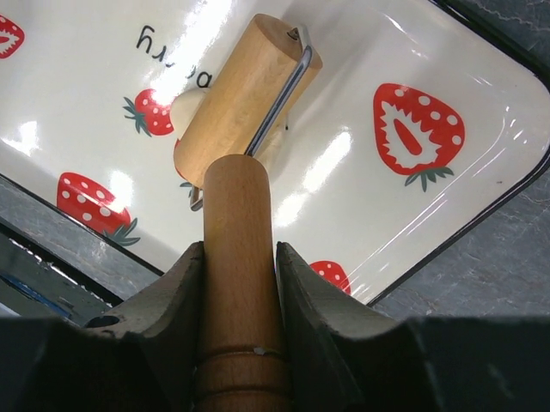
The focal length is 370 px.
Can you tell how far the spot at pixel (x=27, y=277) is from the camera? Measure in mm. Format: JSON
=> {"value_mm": 377}
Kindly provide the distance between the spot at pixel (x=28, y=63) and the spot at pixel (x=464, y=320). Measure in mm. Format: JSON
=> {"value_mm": 304}
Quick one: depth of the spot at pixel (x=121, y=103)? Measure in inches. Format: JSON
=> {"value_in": 9.7}
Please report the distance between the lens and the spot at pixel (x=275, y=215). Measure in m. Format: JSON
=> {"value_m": 0.267}
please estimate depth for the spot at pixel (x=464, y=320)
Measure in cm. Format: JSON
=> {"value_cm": 3.5}
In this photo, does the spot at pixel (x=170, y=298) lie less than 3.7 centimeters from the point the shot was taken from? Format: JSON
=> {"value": false}
